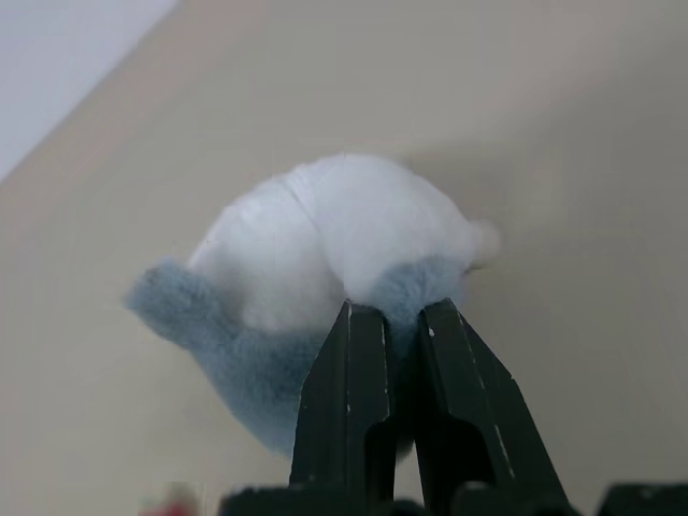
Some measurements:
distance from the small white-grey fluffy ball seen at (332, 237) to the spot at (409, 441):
4.3 cm
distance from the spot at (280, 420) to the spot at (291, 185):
5.7 cm
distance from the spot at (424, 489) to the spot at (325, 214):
5.8 cm
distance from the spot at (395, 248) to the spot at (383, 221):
0.7 cm
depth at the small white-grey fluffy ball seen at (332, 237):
9.3 cm
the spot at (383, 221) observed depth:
8.7 cm
